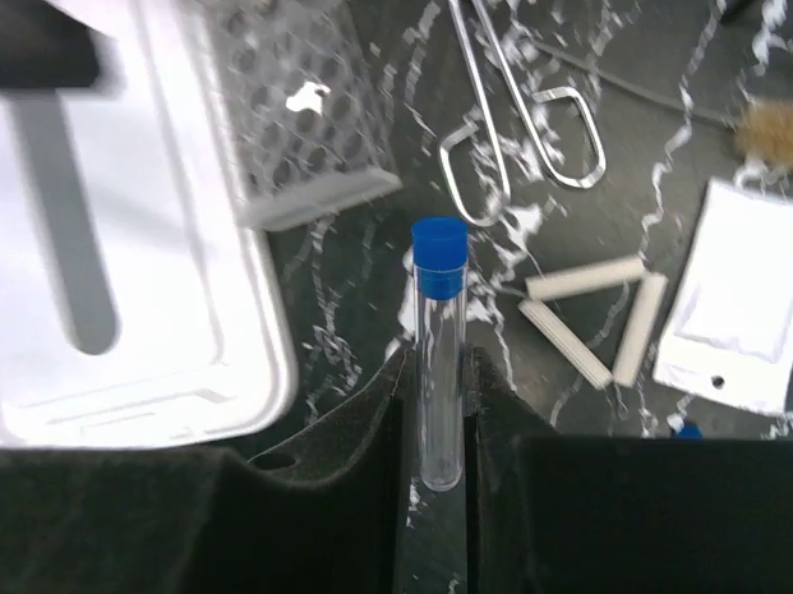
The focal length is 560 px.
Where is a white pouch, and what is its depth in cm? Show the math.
Location: (766, 235)
Endpoints: (714, 400), (778, 196)
Span in the image = sqrt((778 - 714)^2 + (400 - 196)^2) = 214 px
Real span ≈ 9.7 cm
Depth = focal length * real span / span in the image = 560 * 9.7 / 214 = 25.4 cm
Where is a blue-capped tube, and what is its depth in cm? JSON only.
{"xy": [438, 233], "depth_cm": 12.5}
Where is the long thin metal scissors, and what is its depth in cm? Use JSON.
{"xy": [581, 179], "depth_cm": 26.7}
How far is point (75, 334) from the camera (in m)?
0.31
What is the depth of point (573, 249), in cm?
27.1
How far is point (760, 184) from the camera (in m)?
0.25
